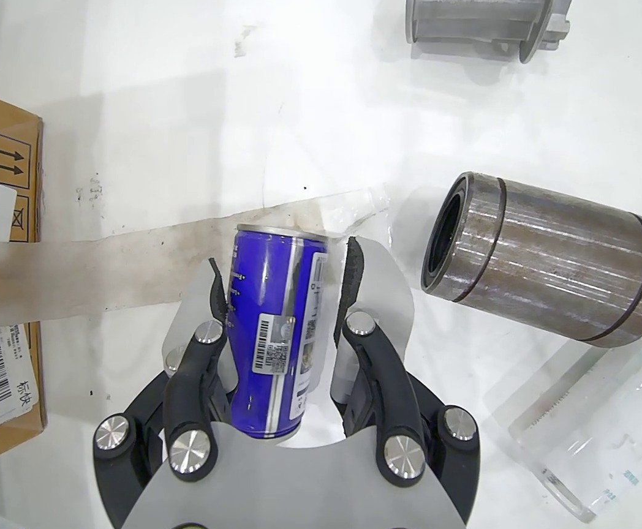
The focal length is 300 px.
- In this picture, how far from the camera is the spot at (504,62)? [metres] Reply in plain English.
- In camera coordinates, the spot at (504,62) has a depth of 0.144 m.
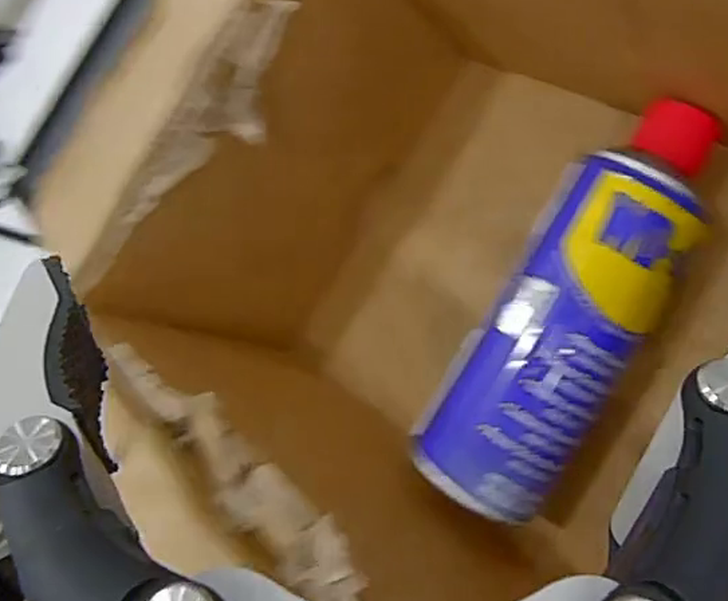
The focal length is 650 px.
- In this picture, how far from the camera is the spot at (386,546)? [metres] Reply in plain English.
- In camera coordinates, the spot at (386,546) has a depth of 0.250 m.
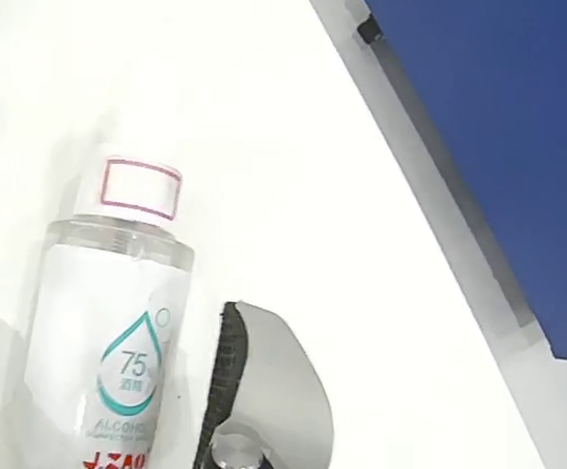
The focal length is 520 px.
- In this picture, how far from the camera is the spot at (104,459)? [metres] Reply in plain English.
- In camera coordinates, the spot at (104,459) has a depth of 0.106 m.
